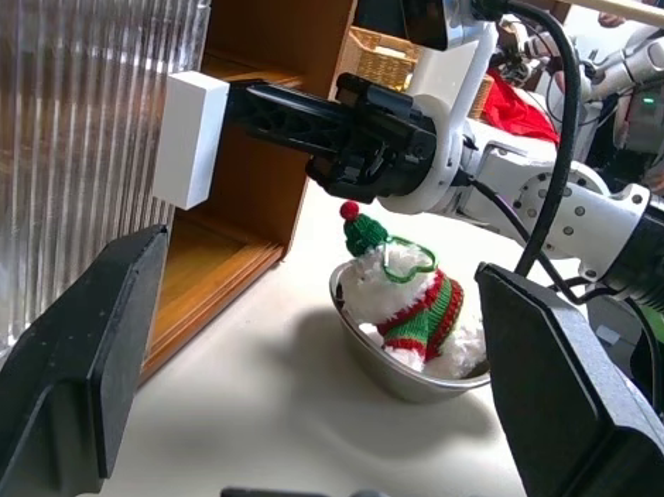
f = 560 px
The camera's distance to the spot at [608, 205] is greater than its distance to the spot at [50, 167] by 13.5 centimetres.
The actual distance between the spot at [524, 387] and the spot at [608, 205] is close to 25.1 centimetres.
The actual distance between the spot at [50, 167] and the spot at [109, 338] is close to 12.7 centimetres.
